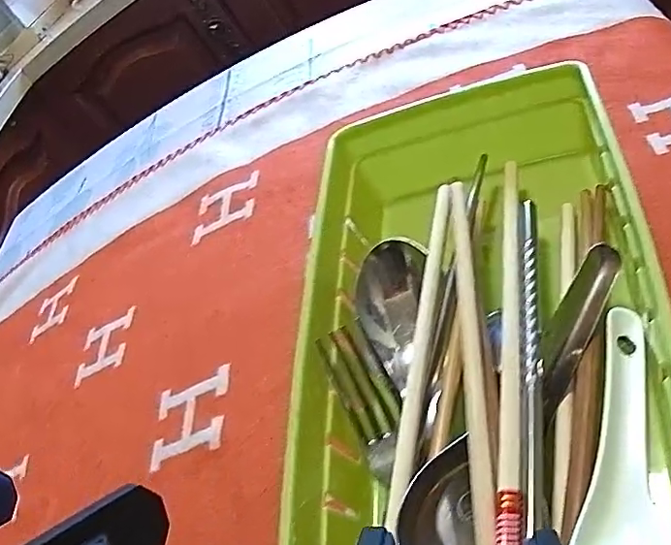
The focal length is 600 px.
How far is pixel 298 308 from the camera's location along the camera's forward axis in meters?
0.28

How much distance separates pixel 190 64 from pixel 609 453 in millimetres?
933

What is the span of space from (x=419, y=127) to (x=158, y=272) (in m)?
0.19

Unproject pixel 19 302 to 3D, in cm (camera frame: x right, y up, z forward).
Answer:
(-28.4, -1.1, 47.9)

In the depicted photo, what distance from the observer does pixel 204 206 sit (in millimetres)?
387

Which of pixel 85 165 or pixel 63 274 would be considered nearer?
pixel 63 274

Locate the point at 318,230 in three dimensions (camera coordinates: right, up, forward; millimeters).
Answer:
(-7, 16, 229)

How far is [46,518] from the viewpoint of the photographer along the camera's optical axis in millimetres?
289

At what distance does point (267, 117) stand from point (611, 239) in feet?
0.93

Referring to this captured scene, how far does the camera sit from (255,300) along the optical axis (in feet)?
0.98

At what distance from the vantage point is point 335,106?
0.39 meters

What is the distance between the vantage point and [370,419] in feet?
0.64

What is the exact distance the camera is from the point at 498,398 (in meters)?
0.17

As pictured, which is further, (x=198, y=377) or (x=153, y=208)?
(x=153, y=208)

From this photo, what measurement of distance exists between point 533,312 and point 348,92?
255 millimetres

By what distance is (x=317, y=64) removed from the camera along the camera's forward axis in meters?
0.46

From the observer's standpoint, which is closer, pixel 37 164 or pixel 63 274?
pixel 63 274

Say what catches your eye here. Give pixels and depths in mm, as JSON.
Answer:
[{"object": "white ceramic spoon", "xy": [621, 477], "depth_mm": 149}, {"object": "red-banded chopsticks", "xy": [508, 517], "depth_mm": 140}, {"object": "green utensil tray", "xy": [307, 364], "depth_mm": 190}, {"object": "fork", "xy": [358, 379], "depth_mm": 202}]
